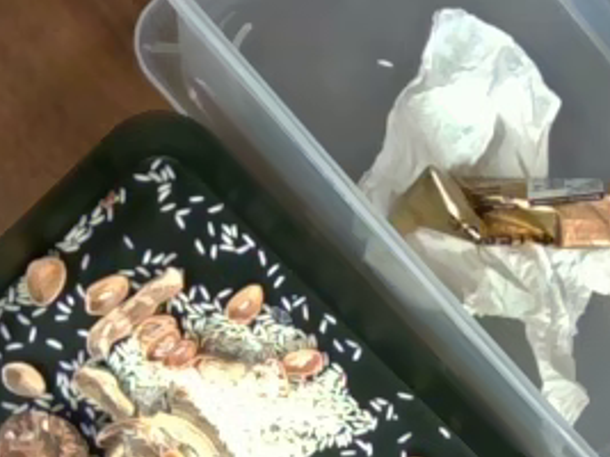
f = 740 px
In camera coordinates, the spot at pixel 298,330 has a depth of 0.330 meters.
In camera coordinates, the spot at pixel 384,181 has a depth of 0.334 meters.
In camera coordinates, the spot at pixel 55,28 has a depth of 0.327 meters.
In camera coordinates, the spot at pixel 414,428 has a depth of 0.337 meters.
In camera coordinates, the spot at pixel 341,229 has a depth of 0.288 meters.
